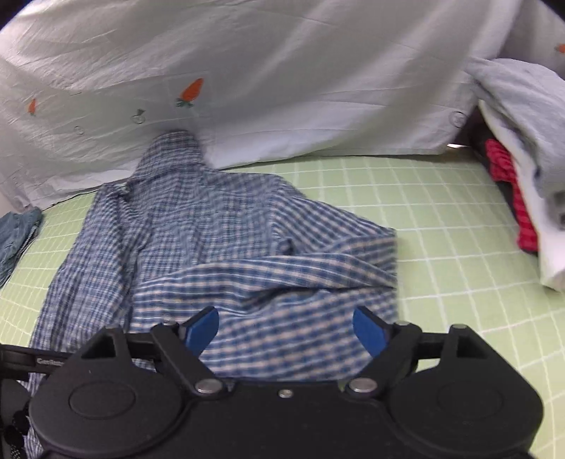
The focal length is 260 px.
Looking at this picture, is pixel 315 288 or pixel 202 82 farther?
pixel 202 82

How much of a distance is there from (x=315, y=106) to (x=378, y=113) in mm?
100

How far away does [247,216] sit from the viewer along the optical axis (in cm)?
34.2

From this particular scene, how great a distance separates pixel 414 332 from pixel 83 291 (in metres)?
0.361

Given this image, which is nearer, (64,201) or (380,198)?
(380,198)

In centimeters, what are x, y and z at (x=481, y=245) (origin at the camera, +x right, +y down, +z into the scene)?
(23.8, 0.1, 26.1)

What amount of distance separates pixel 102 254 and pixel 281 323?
0.264m

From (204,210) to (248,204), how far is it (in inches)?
2.63

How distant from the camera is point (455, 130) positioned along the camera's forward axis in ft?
1.095

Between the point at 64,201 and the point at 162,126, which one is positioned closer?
the point at 162,126

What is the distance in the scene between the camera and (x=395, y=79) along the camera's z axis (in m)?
0.308

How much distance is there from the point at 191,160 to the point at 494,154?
499 millimetres

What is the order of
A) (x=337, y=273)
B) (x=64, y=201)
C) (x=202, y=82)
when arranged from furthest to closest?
(x=64, y=201)
(x=202, y=82)
(x=337, y=273)

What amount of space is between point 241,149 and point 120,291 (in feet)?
1.028

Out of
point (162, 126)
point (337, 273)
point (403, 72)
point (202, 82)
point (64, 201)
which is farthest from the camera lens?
point (64, 201)

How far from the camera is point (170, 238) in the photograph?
1.097 feet

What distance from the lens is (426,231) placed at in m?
0.291

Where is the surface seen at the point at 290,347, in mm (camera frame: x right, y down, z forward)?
(2, 84, 204)

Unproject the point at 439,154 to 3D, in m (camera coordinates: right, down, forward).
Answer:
(0.274, -0.163, 0.400)

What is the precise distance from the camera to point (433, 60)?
26.8 cm

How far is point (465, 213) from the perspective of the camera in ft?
0.983

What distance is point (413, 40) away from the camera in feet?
0.836

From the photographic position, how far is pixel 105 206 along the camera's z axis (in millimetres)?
374
